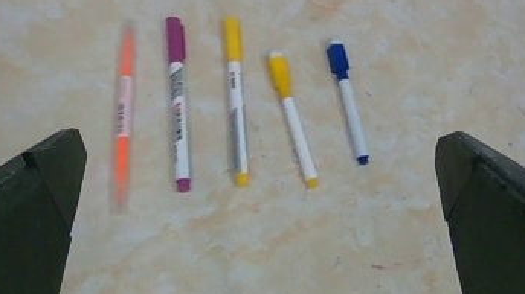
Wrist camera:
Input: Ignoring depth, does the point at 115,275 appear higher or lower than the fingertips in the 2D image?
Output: The point at 115,275 is lower in the 2D image.
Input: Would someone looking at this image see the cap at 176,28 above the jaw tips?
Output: Yes.
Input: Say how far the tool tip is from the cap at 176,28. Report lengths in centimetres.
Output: Distance is 33.0cm.
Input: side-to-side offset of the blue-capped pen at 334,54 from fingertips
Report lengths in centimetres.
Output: Roughly 5.9cm right for the blue-capped pen at 334,54.
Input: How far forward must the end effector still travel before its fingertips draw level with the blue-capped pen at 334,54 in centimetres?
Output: 25.0cm.
